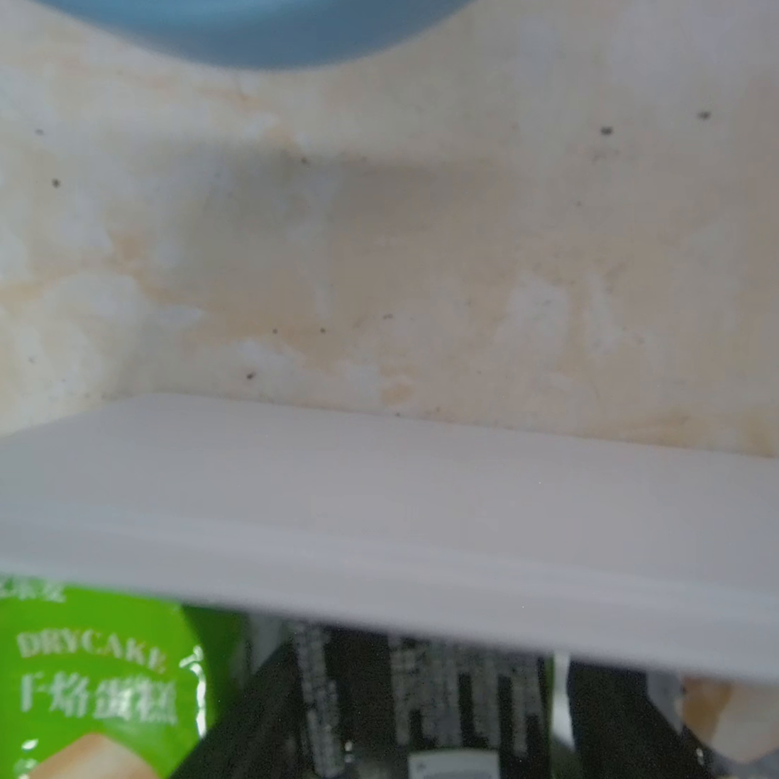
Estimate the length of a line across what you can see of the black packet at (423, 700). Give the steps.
Actual size ≈ 4.0 cm
Opposite edges: (303, 700), (546, 700)
Size in the image = 546 - 303 = 243 px
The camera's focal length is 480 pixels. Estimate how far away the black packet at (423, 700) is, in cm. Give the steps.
Distance from the camera = focal length · actual size / size in the image = 480 · 4.0 / 243 = 7.9 cm
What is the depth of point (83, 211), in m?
0.103
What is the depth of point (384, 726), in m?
0.078
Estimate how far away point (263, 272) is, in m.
0.101
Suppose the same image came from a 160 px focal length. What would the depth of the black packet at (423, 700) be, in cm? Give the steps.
Distance from the camera = focal length · actual size / size in the image = 160 · 4.0 / 243 = 2.6 cm
